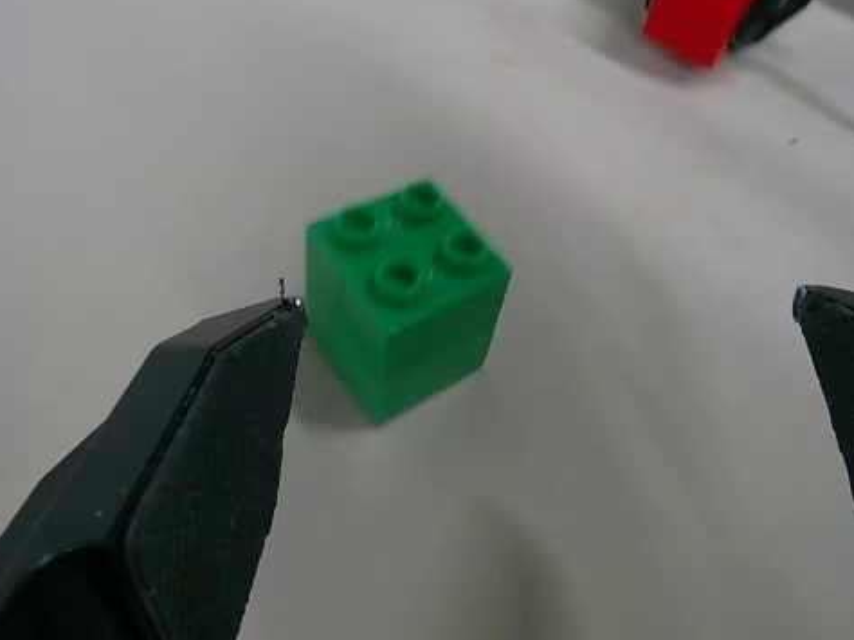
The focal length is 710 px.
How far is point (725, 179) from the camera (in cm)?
23.6
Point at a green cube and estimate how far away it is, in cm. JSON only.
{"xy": [406, 294], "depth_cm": 13.2}
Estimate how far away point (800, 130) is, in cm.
26.4
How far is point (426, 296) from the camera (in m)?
0.136
